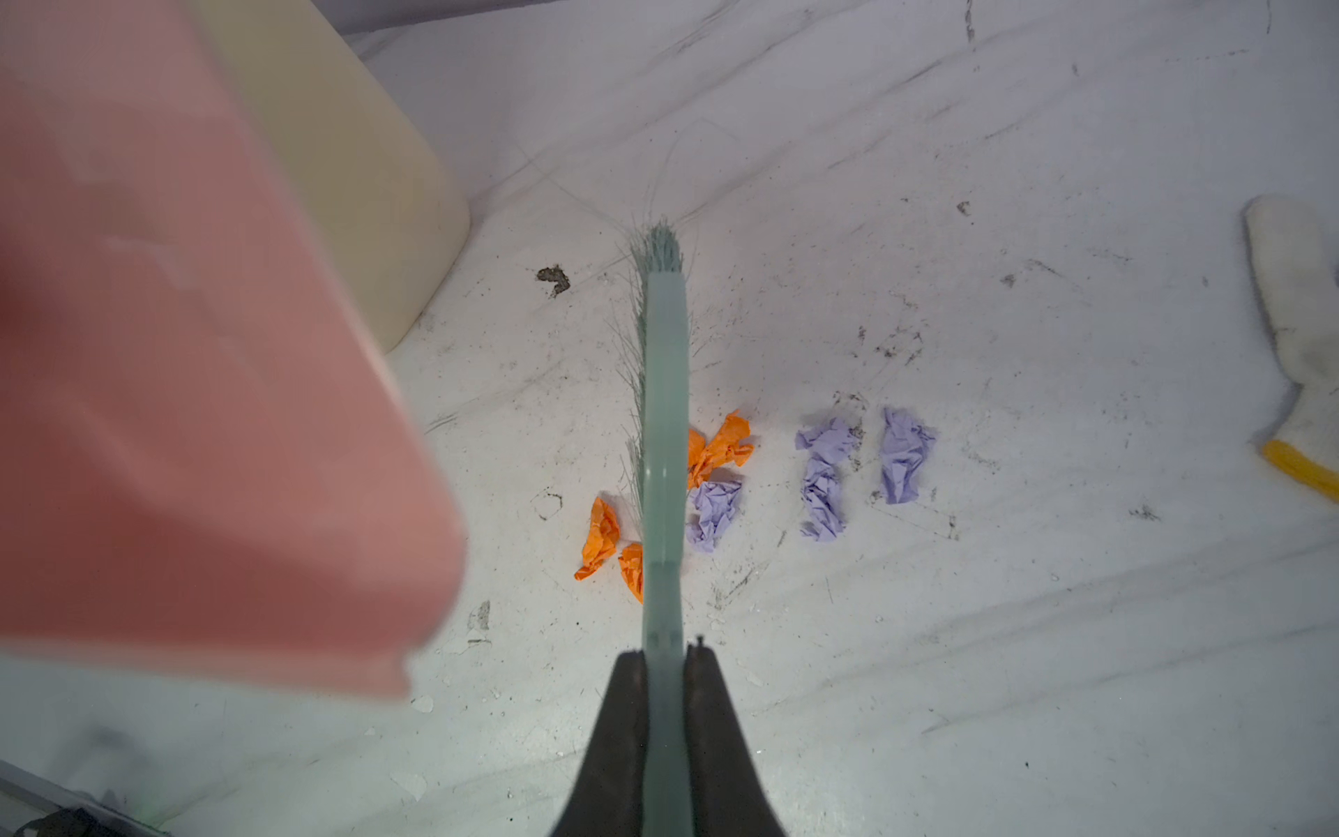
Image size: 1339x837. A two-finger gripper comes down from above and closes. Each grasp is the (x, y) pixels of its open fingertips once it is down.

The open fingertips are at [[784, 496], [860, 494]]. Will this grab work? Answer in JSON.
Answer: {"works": true}

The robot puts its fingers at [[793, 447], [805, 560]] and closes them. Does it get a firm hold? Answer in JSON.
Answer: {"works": false, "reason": "slips"}

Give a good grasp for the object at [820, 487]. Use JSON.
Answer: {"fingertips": [[792, 502], [854, 500]]}

